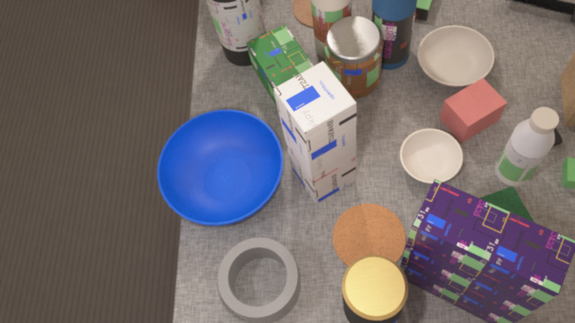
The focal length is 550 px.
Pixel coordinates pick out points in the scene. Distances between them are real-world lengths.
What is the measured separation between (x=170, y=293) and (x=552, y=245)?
1339 millimetres

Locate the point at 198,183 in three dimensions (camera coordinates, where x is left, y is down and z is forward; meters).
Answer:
(0.131, 0.033, 0.809)

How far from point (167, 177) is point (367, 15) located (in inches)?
16.94

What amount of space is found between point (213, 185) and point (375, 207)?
238 millimetres

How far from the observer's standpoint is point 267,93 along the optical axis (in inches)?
34.32

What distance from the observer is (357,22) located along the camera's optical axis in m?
0.784

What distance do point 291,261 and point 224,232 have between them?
125 mm

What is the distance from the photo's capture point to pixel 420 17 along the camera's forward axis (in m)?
0.898

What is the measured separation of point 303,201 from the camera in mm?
784

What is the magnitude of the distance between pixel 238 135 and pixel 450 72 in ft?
1.124

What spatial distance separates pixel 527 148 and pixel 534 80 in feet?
0.688

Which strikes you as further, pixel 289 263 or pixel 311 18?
pixel 311 18

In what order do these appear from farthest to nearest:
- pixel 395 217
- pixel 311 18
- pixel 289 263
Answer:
pixel 311 18
pixel 395 217
pixel 289 263

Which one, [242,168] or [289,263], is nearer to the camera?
[289,263]

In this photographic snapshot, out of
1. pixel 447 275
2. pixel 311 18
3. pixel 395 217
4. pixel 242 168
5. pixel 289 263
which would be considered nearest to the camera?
pixel 447 275

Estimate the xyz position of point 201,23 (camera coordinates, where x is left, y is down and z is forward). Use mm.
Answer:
(149, -240, 950)

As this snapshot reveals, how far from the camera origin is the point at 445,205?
0.546m

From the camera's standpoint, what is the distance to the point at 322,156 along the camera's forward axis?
26.19 inches

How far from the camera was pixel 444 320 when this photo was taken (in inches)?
27.29

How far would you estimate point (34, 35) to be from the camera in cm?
218.8

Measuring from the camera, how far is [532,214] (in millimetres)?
741

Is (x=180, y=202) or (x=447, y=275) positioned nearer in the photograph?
(x=447, y=275)

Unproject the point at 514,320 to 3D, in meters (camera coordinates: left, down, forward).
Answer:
(-0.260, 0.182, 0.625)
